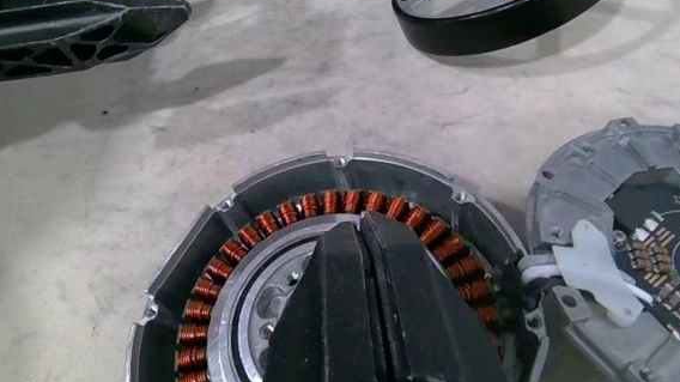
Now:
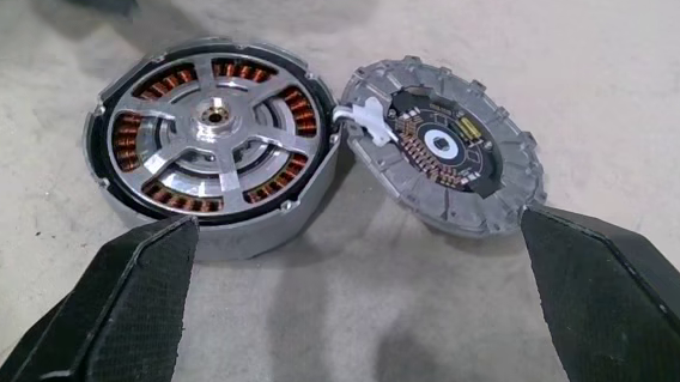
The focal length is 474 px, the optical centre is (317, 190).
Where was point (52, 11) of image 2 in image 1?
[107, 139]
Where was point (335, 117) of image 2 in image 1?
[528, 279]
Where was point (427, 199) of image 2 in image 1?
out of view
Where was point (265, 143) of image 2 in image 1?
hidden
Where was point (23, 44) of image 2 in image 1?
[78, 191]
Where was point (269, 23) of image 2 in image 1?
[371, 97]
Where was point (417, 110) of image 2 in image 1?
[657, 217]
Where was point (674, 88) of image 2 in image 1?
out of view
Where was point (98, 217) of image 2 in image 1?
out of view
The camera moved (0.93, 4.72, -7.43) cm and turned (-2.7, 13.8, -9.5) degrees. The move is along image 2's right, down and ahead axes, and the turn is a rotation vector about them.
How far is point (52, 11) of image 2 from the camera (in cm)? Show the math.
Same point in image 1: (107, 139)
Lens distortion: small
With the camera's turn undone = (107, 139) rotated by (2.7, -13.8, 9.5) degrees = (-35, 57)
Shift in x = -35 - 52 = -87 px
Pixels from centre = -35 - 317 = -352 px
Depth = (focal length * move right - pixels from centre * move ahead) / shift = (474 * 0.93 - (-352) * (-7.43)) / (-87) = (440.82 - 2615.36) / (-87) = -2174.54 / (-87) = 25.0 cm
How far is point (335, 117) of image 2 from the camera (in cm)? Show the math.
Same point in image 1: (528, 279)
Lens distortion: small
With the camera's turn undone = (528, 279) rotated by (2.7, -13.8, 9.5) degrees = (388, 273)
Shift in y = 273 - 117 = 156 px
Pixels from centre = 273 - 190 = 83 px
Depth = (focal length * move down - pixels from centre * move ahead) / shift = (474 * 4.72 - 83 * (-7.43)) / 156 = (2237.28 - (-616.69)) / 156 = 2853.97 / 156 = 18.3 cm
